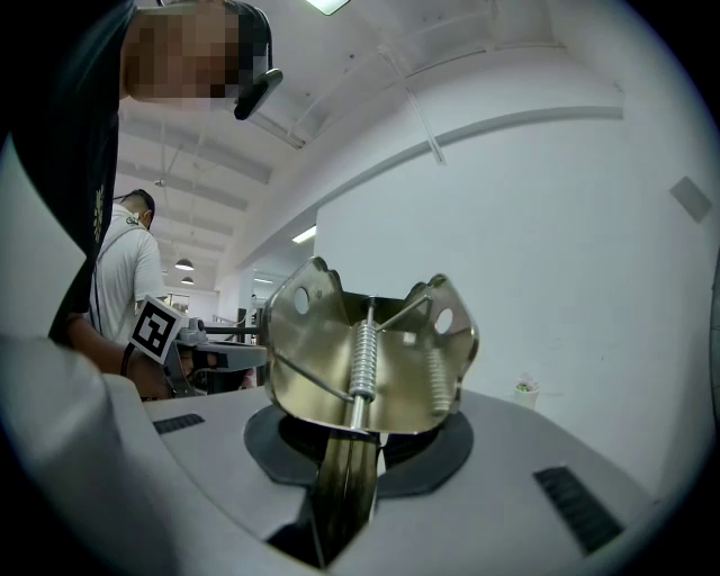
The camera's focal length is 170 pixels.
Input: Do you see a brass-coloured spring clamp anywhere?
Output: Yep
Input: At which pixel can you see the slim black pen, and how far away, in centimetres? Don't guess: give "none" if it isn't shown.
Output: none
